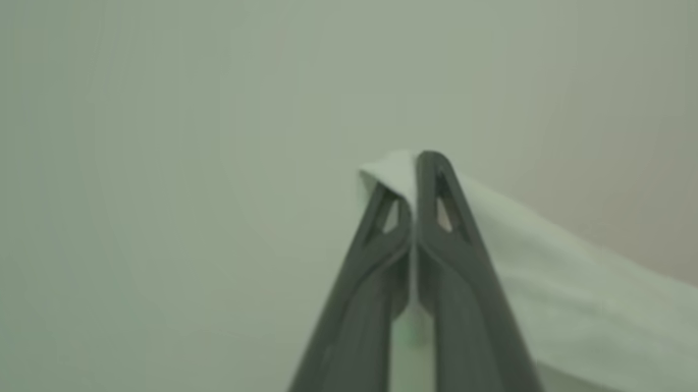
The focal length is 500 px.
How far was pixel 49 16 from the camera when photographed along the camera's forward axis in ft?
0.959

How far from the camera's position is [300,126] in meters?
0.315

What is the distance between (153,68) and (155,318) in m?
0.154

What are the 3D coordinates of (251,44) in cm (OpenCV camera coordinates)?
(-6.1, -9.6, 31.0)

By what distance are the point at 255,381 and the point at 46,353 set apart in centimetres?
8.8

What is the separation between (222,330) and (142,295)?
0.126 feet

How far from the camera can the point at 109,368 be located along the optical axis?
0.227 metres

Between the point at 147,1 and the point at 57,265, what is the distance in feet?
0.542

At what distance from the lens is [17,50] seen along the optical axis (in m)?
0.289

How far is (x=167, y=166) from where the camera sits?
0.298 metres

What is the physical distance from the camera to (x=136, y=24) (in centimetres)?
30.2

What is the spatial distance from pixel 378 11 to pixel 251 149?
12.3 cm

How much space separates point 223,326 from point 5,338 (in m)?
0.087

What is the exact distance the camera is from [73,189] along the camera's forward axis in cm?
27.0

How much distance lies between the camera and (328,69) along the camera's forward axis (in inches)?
12.35

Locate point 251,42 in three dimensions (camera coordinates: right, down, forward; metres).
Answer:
(-0.061, -0.098, 0.310)

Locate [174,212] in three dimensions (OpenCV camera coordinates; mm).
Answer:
(-98, 8, 291)

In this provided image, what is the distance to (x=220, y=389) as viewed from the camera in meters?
0.236
